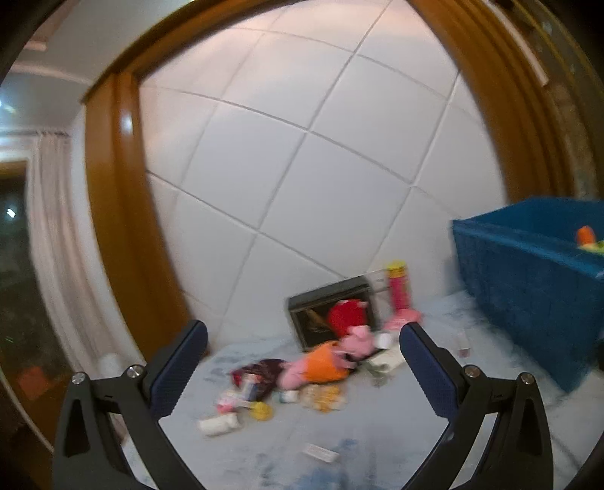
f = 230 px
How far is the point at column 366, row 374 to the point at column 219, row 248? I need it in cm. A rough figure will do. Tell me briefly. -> 70 centimeters
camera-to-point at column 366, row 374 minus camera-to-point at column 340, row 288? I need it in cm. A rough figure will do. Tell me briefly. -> Just about -22 centimeters.
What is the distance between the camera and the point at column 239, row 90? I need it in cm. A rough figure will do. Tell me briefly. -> The point at column 239, row 90 sits about 74 centimeters away.
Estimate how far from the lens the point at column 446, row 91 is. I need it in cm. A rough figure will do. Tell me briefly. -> 63 centimeters or so.
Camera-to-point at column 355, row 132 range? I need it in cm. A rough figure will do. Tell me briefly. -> Around 73 centimeters.
